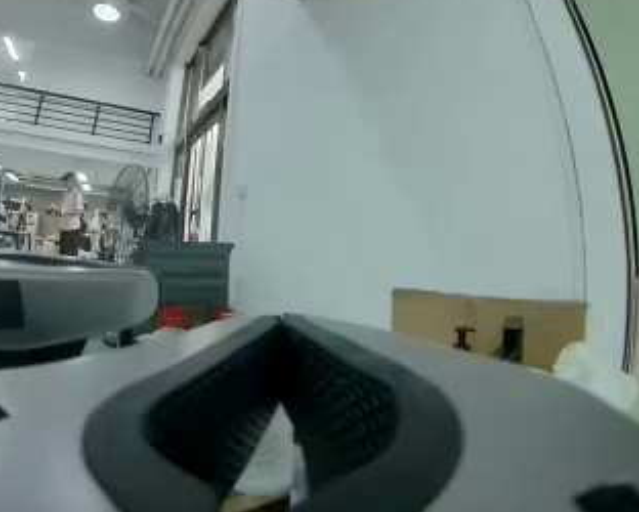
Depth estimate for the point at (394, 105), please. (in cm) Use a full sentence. From the lens, the point at (394, 105) is about 106.9 cm away.
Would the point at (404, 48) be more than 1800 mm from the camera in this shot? no
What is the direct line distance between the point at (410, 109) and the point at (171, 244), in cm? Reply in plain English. Straight-line distance, the point at (410, 109) to the point at (171, 244): 121.4 cm.
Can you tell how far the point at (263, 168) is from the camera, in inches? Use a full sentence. The distance from the camera to the point at (263, 168) is 74.5 in.
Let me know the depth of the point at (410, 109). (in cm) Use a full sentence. The distance from the camera to the point at (410, 109) is 101.5 cm.
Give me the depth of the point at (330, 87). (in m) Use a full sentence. The point at (330, 87) has a depth from the camera of 1.349 m.
